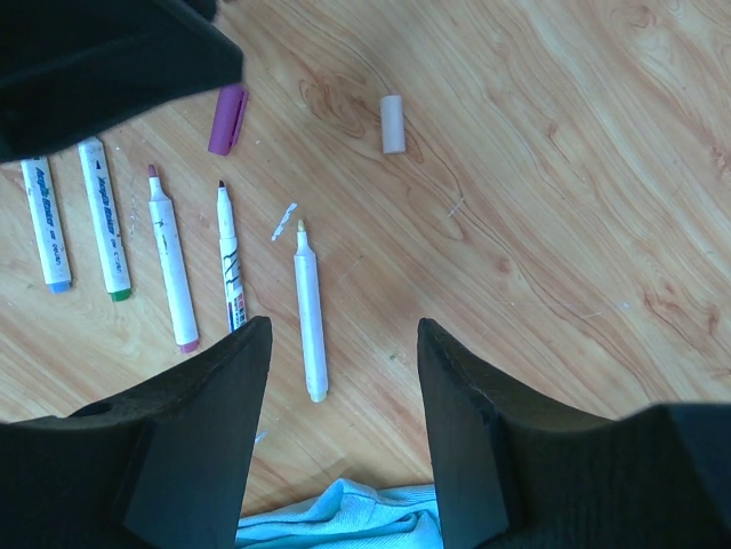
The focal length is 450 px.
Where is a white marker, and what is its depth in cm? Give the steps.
Pixel: (305, 262)
Edges: (301, 220), (319, 402)
Size in pixels = √((319 − 301)² + (402 − 220)²) = 183 px
Actual size ≈ 11.2 cm
Distance = focal length × actual size / size in pixels = 450 × 11.2 / 183 = 27.5 cm
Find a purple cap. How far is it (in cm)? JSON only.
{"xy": [222, 140], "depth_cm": 24.8}
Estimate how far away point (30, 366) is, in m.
0.280
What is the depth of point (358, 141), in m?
0.258
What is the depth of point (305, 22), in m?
0.245
